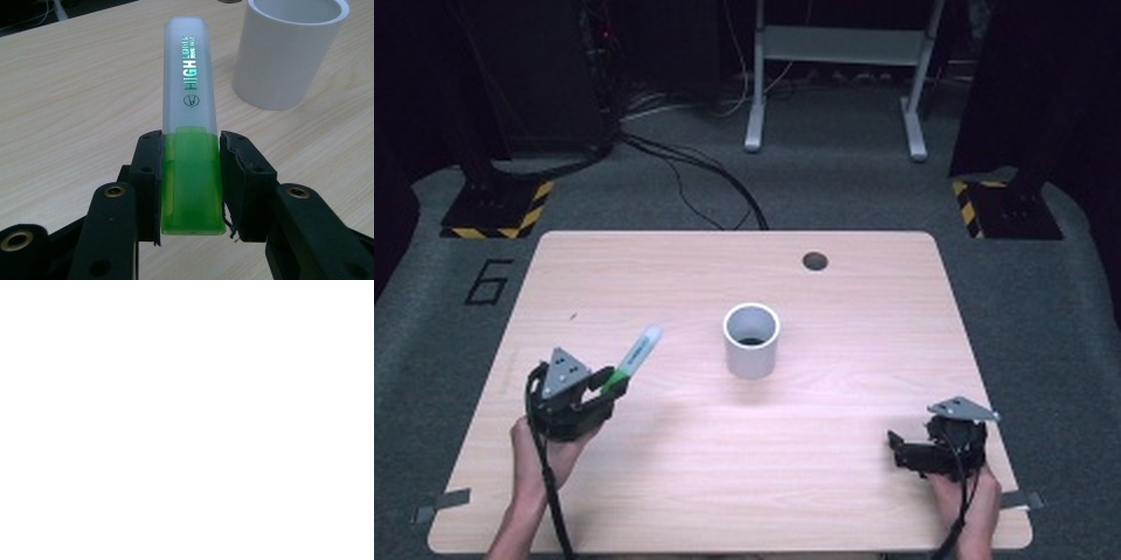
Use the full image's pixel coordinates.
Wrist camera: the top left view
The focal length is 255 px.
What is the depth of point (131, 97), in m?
0.292
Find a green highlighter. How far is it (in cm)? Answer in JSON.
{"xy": [189, 140], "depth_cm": 9.0}
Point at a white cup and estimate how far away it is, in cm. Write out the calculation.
Position in the image: (287, 49)
Edges: (240, 42), (323, 58)
Span in pixels = √((323 - 240)² + (58 - 42)²) = 85 px
Physical span ≈ 7.7 cm
Distance from the camera = focal length · physical span / span in pixels = 255 · 7.7 / 85 = 23.1 cm
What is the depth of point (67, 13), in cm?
187.0
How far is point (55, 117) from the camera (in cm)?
27.3
